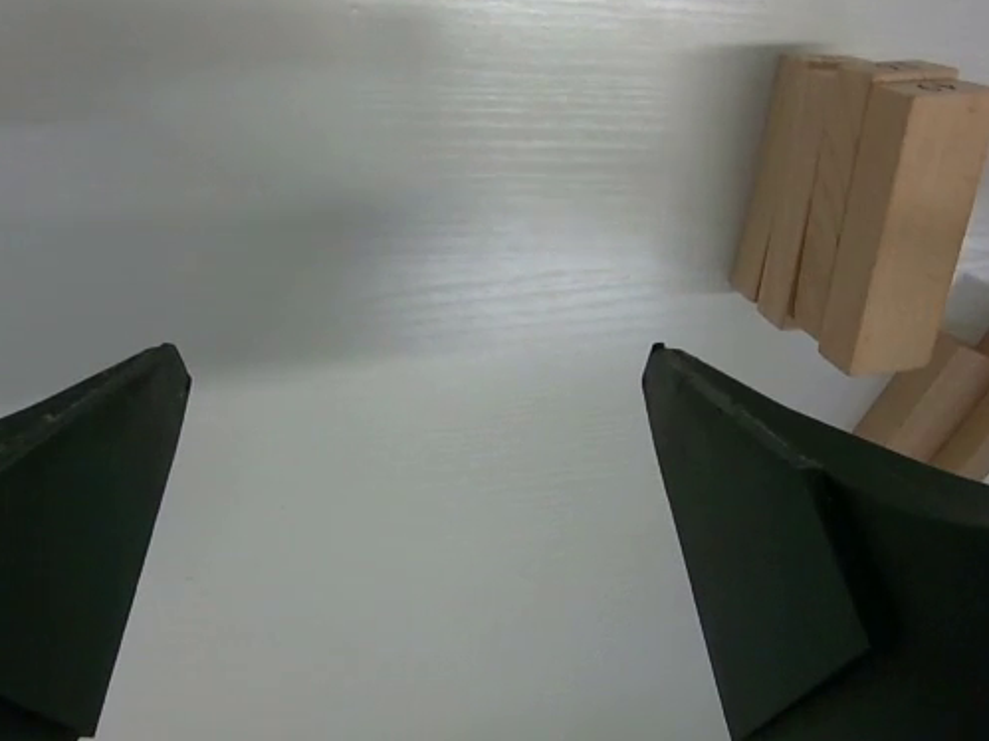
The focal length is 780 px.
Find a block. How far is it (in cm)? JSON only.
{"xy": [928, 129], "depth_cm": 17.9}
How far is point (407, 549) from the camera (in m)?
0.274
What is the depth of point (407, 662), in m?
0.297
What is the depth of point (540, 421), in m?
0.262
